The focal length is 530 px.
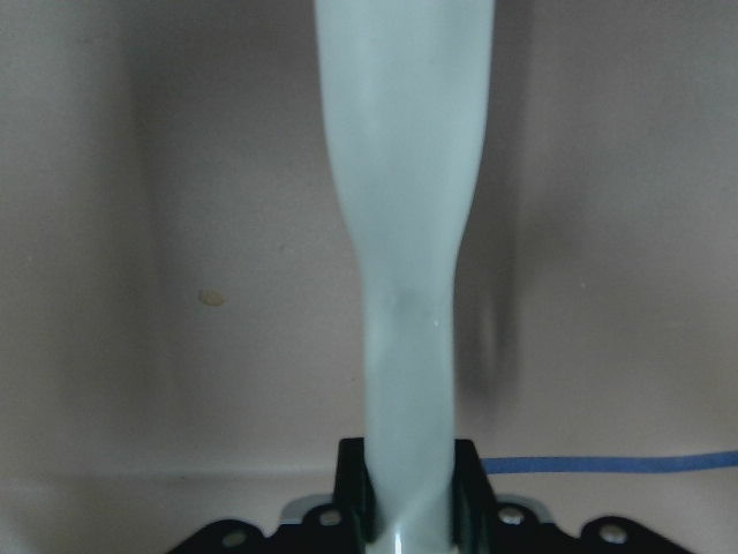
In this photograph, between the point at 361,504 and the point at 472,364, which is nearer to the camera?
the point at 361,504

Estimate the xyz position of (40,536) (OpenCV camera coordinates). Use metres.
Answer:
(-0.168, 0.130, 0.269)

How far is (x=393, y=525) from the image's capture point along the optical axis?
137 millimetres

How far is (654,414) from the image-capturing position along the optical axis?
9.80 inches

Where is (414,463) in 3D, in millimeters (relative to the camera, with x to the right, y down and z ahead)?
(11, 47, 137)

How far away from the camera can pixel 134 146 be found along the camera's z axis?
0.191m

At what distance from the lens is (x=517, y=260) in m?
0.214

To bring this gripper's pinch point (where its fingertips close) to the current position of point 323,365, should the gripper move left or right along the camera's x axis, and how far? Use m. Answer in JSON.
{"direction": "left", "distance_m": 0.034}

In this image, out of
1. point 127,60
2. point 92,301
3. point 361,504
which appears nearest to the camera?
point 361,504

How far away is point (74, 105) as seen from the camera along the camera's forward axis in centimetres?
18.5

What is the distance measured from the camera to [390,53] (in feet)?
0.429

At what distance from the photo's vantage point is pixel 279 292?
0.712ft

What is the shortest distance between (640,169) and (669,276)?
0.162 feet

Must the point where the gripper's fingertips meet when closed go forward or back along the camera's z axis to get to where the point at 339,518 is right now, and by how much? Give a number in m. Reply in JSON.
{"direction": "back", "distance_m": 0.047}

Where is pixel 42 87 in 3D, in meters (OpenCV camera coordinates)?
(-0.113, -0.066, 0.182)

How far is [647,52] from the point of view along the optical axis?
18.3 centimetres

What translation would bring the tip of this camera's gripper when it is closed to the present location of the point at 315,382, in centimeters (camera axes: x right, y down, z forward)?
(-3.7, -1.2, 7.5)

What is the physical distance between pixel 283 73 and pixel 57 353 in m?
0.151

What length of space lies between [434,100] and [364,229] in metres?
0.036

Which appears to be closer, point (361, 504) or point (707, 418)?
point (361, 504)

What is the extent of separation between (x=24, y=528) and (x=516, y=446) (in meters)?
0.247

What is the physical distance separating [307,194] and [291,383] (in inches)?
3.39

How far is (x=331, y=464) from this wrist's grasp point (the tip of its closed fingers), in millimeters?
105

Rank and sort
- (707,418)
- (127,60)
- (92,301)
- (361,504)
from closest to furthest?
(361,504) → (127,60) → (92,301) → (707,418)

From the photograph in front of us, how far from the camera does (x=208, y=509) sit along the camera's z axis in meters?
0.265

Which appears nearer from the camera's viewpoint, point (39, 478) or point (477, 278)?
point (477, 278)
